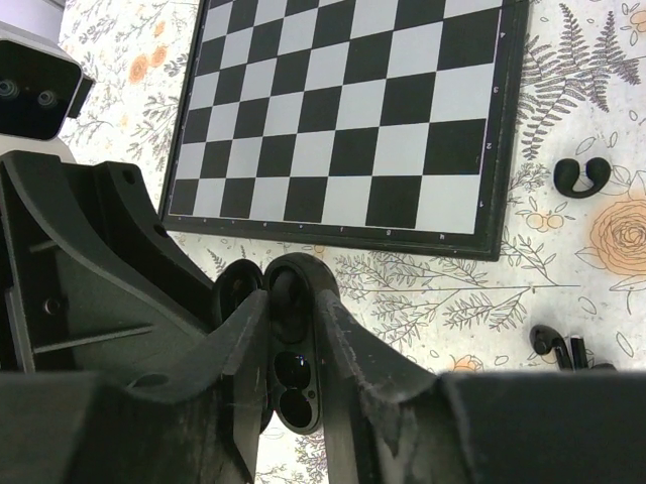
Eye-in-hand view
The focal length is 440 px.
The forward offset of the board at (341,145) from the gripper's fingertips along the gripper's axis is 18.0 centimetres.
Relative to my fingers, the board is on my right.
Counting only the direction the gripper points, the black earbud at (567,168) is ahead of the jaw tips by 10.6 centimetres.
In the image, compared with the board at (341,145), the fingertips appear lower.
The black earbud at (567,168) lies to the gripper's right.
